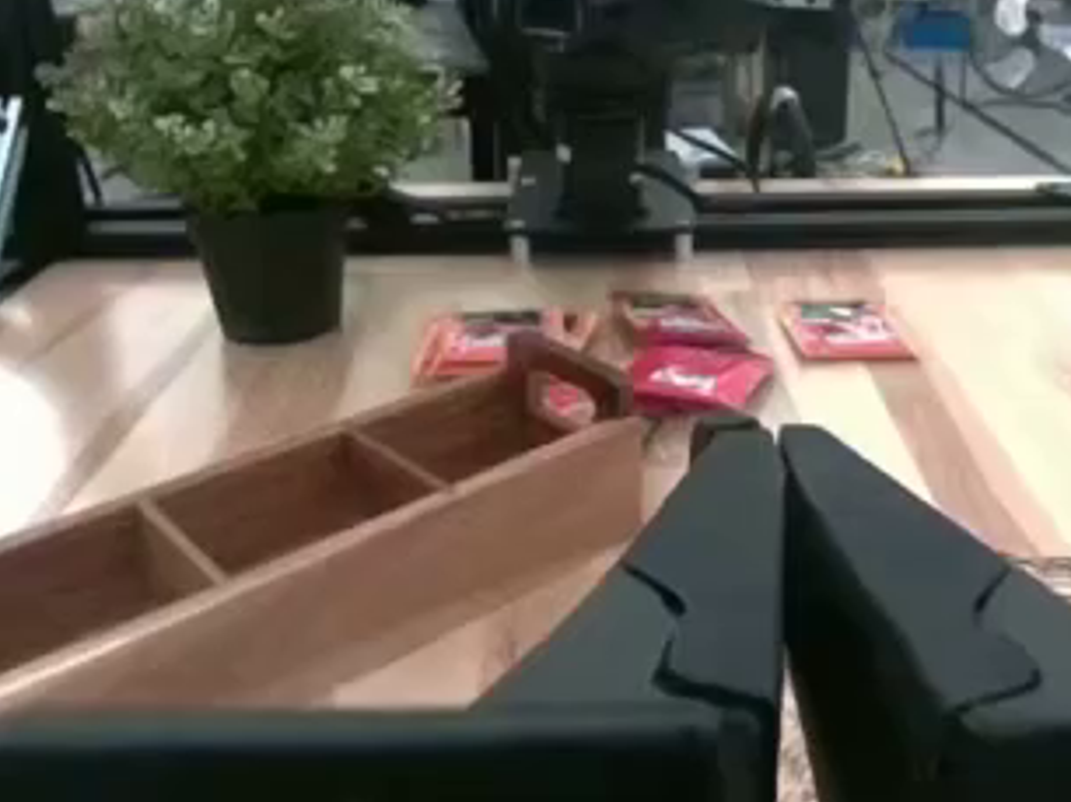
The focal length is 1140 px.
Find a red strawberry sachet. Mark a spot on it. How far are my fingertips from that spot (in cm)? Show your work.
Where the fingertips would meet: pixel (776, 463), depth ≈ 10.9 cm
Red strawberry sachet: pixel (845, 330), depth ≈ 62.6 cm
Forward = object depth - fingertip depth = 62.6 - 10.9 = 51.7 cm
Right of the fingertips ≈ 8.8 cm
Down from the fingertips ≈ 1.5 cm
Straight-line distance = √(forward² + right² + down²) = √(51.7² + 8.8² + 1.5²) = 52.5 cm
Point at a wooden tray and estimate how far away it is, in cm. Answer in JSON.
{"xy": [197, 565], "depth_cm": 35.3}
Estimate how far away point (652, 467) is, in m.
0.49
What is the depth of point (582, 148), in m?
0.74
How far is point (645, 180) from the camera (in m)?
0.78
